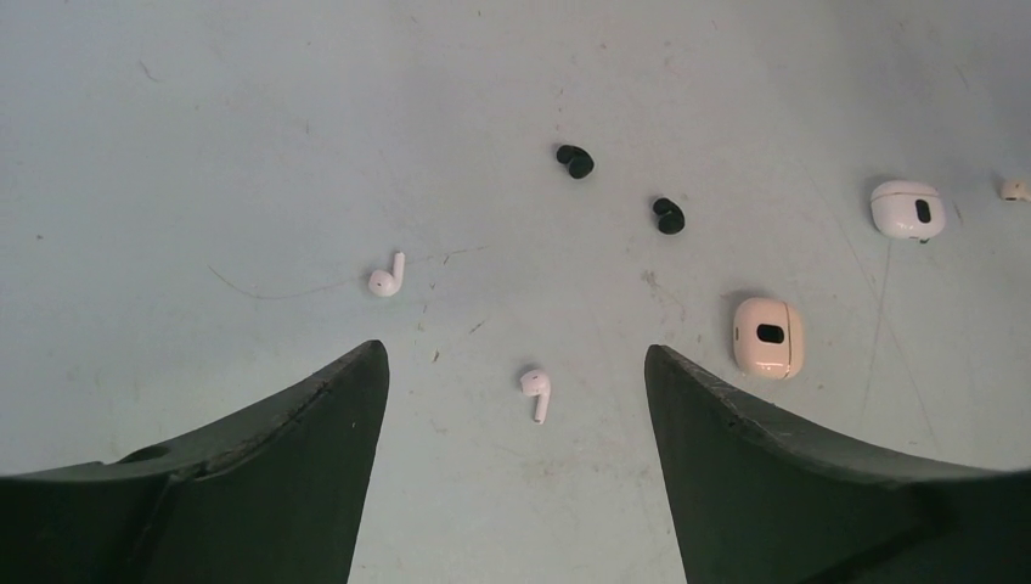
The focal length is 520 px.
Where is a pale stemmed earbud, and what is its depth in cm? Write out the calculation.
Pixel: (384, 282)
Opposite edges: (373, 293), (404, 262)
Size in pixels = sqrt((404 - 373)^2 + (293 - 262)^2) = 44 px
Real size: about 2.7 cm
Distance = focal length * real size / size in pixels = 520 * 2.7 / 44 = 31.9 cm
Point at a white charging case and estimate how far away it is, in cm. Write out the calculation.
Pixel: (907, 206)
Opposite edges: (871, 204), (944, 216)
Size in pixels = sqrt((944 - 871)^2 + (216 - 204)^2) = 74 px
Real size: about 5.2 cm
Distance = focal length * real size / size in pixels = 520 * 5.2 / 74 = 36.5 cm
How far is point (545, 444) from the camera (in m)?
0.315
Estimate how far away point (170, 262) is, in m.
0.304
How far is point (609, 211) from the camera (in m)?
0.365
